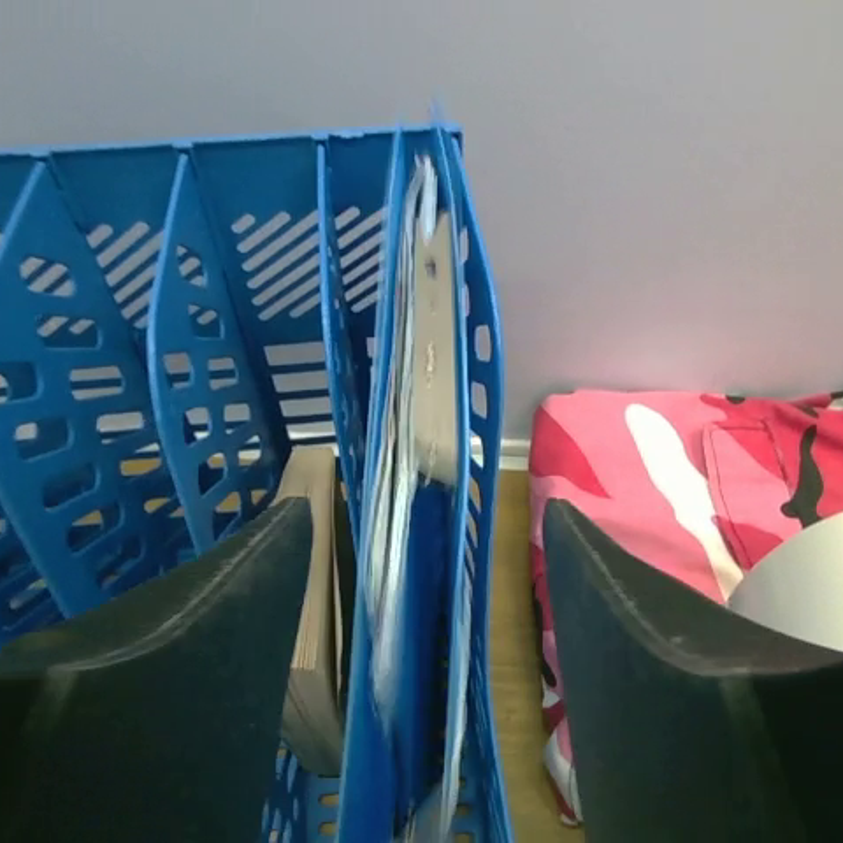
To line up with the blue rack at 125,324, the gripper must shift left.
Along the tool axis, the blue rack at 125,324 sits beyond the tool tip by 16.8 cm.
